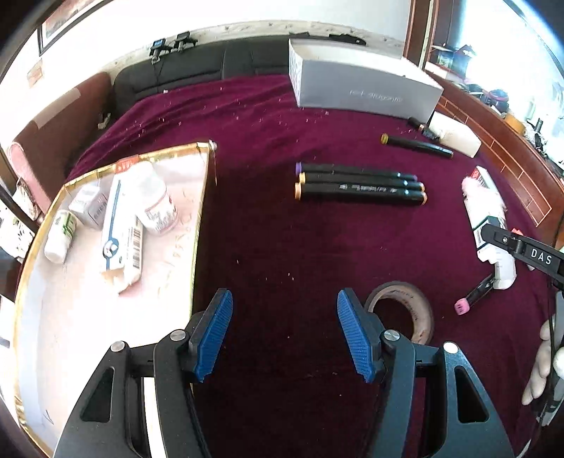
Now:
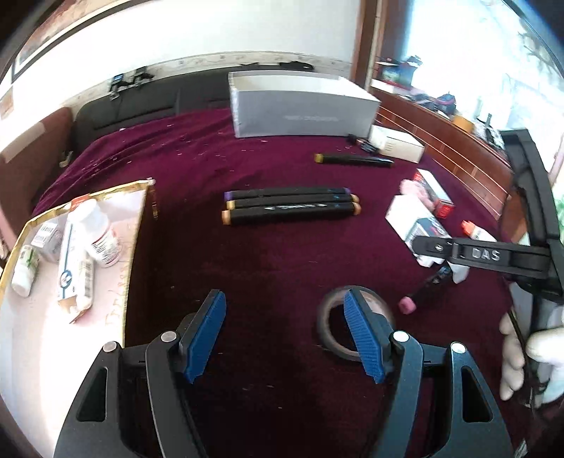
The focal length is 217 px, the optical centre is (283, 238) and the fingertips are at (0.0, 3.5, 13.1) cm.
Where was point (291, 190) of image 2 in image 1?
[359, 169]
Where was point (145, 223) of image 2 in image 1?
[208, 189]
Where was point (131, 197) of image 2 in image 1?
[187, 160]
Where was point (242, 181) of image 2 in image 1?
[308, 153]
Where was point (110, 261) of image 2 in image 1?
[163, 230]
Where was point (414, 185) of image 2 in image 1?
[475, 182]
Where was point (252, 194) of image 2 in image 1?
[324, 169]
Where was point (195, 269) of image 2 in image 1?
[258, 245]
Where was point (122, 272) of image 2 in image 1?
[178, 241]
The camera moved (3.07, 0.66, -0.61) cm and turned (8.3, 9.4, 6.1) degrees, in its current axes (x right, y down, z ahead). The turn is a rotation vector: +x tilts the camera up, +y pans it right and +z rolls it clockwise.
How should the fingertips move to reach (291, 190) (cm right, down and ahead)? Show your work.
Match in image 1: (359, 169)
Lens distortion: too large to triangulate
Depth: about 22.7 cm
Right of the camera: about 0.9 cm
Down from the camera: about -5.2 cm
Offset = (right, down, depth) - fingertips = (0.9, -5.2, 22.7) - (0.0, 3.5, 13.1) = (0.9, -8.7, 9.6) cm
Between the fingers? no
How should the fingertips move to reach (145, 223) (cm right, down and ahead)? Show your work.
Match in image 1: (208, 189)
Lens distortion: too large to triangulate
Depth: about 16.5 cm
Right of the camera: about -12.3 cm
Down from the camera: about -1.4 cm
Offset = (right, down, depth) - fingertips = (-12.3, -1.4, 16.5) - (0.0, 3.5, 13.1) = (-12.3, -4.9, 3.4) cm
Between the fingers? no
